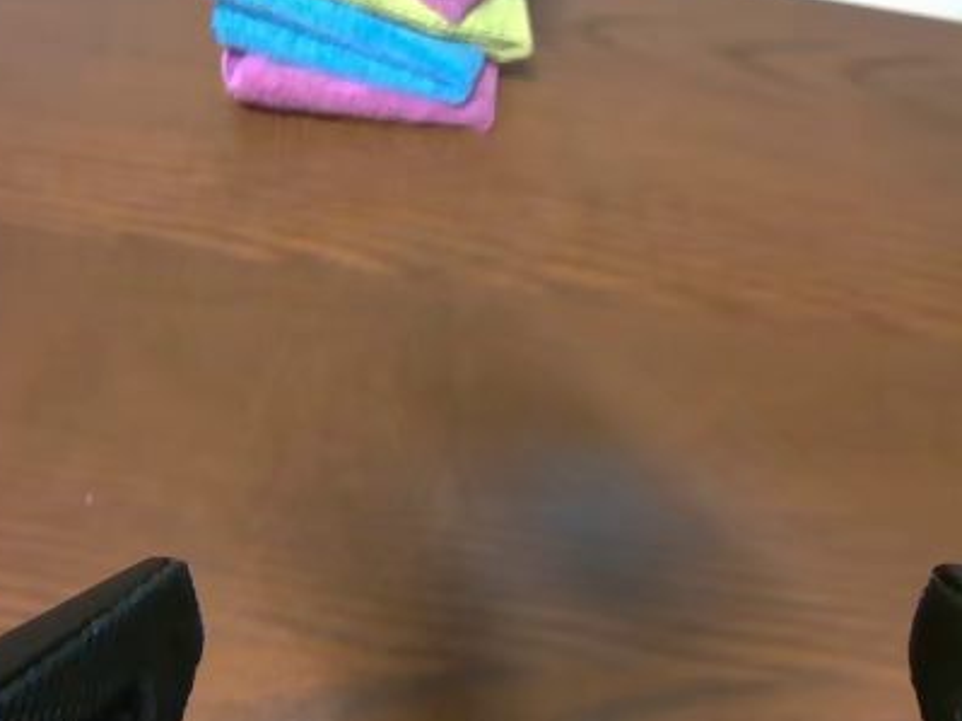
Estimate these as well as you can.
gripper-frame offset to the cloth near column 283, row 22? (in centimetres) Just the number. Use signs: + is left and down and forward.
(14, -3, 37)

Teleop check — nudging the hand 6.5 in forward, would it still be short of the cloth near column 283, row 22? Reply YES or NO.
YES

